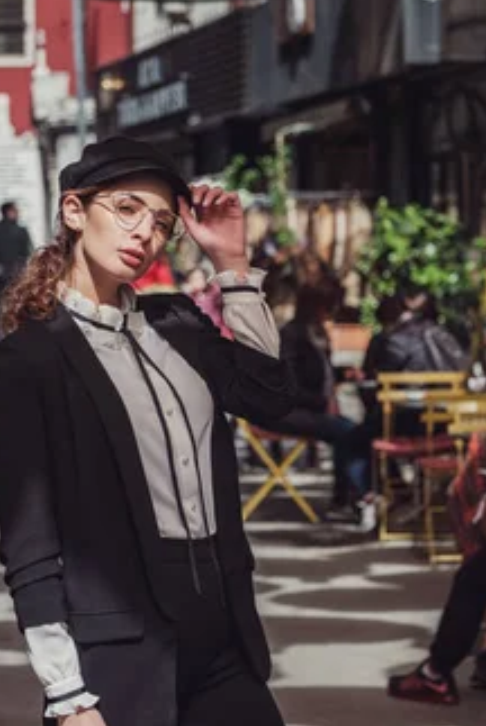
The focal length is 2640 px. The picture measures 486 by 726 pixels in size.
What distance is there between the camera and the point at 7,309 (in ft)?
15.5

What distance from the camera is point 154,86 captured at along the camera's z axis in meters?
45.0

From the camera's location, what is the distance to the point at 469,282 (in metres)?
21.7

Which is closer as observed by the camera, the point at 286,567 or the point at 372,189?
the point at 286,567

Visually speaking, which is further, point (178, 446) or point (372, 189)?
point (372, 189)

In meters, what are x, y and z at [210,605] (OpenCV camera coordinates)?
(-0.06, 0.42, 4.56)

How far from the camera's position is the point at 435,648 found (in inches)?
376

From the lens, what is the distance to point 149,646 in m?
4.48

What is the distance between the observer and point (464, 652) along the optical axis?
9.45m

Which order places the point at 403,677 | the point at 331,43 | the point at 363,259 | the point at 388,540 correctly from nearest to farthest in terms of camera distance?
1. the point at 403,677
2. the point at 388,540
3. the point at 363,259
4. the point at 331,43

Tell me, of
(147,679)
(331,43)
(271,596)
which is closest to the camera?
(147,679)

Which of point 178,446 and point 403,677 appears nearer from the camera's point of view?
point 178,446

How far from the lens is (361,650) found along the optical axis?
1089cm

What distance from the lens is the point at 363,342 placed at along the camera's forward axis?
25.7 m

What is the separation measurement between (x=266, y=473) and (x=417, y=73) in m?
12.2

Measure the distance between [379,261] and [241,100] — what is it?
1673 cm

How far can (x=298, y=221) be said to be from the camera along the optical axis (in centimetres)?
2935

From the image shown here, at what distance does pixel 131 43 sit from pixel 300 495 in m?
39.7

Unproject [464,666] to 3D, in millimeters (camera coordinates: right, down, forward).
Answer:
(871, 1194, 10465)

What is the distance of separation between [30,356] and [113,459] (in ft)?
0.76

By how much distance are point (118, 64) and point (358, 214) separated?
1977 cm

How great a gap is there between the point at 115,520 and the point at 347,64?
2799 centimetres

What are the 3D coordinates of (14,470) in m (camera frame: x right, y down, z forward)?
(-0.39, 0.19, 4.54)
